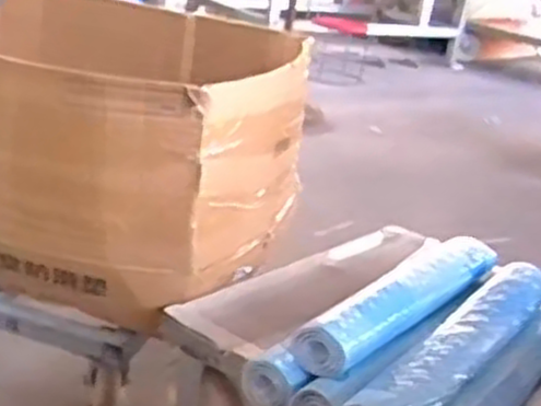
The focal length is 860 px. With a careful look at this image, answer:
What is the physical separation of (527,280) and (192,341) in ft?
1.731

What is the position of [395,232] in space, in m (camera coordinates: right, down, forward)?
(0.265, 0.065, 1.867)

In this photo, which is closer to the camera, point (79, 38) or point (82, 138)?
point (82, 138)

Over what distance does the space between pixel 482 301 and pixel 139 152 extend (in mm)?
565

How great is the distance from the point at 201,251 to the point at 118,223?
0.595ft

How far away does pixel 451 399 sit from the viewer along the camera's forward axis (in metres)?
1.090

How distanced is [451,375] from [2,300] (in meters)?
0.837

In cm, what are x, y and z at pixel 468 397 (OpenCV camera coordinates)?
(25.3, 25.0, 110.6)

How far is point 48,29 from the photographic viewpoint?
231.9cm

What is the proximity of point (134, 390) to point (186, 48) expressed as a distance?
3.138 feet

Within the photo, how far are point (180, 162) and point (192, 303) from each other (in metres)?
0.230

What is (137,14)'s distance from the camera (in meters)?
2.219

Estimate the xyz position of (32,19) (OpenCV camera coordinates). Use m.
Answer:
(-0.643, -0.494, 2.310)

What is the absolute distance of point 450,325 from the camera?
1.211m

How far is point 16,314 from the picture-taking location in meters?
1.520

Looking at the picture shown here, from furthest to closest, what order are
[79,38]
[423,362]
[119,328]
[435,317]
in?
[79,38], [119,328], [435,317], [423,362]

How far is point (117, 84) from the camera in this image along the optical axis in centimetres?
134.9

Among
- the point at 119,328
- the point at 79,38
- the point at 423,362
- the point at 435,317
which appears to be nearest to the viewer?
the point at 423,362

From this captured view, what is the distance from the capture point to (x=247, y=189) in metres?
1.548

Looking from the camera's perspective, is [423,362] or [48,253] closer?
[423,362]

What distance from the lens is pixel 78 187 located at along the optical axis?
54.13 inches

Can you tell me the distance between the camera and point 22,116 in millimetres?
1364

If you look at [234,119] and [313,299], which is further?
[313,299]
